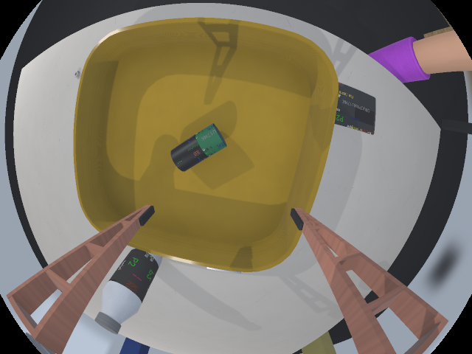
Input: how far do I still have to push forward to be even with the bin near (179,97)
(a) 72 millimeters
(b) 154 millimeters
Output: (a) 72 millimeters
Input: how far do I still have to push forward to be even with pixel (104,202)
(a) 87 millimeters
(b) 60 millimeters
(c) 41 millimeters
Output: (b) 60 millimeters
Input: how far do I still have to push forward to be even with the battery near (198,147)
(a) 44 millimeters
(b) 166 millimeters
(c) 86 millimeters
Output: (a) 44 millimeters
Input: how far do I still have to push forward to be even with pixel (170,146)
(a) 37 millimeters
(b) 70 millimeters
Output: (b) 70 millimeters
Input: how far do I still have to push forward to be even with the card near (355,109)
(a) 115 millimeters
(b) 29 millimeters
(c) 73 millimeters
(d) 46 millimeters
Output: (c) 73 millimeters
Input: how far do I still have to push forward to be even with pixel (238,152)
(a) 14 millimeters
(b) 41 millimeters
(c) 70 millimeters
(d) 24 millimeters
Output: (c) 70 millimeters
